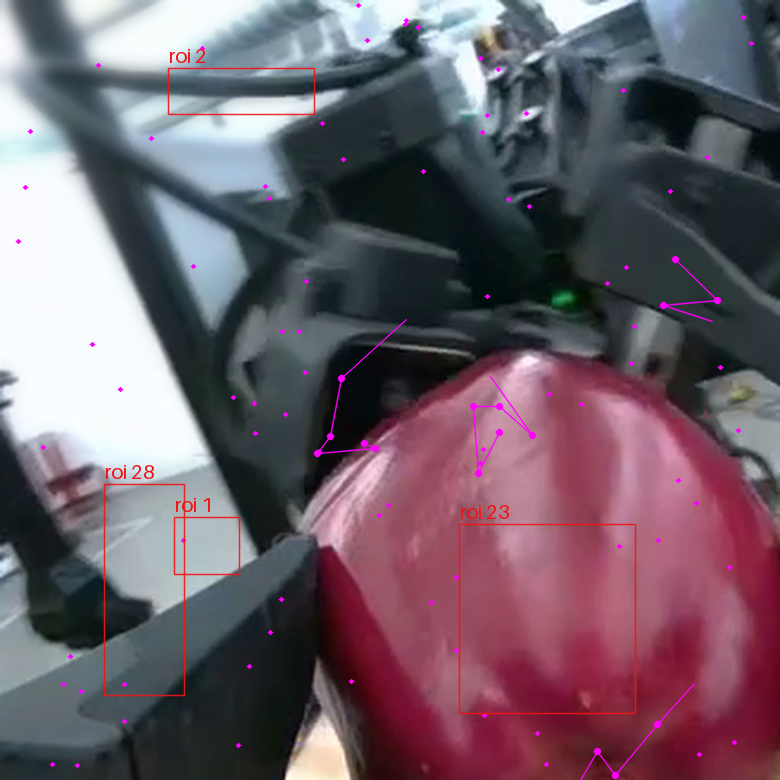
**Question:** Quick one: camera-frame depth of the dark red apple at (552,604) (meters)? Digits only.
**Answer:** 0.085

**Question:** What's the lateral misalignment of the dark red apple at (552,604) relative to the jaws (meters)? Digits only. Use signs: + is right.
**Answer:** -0.003

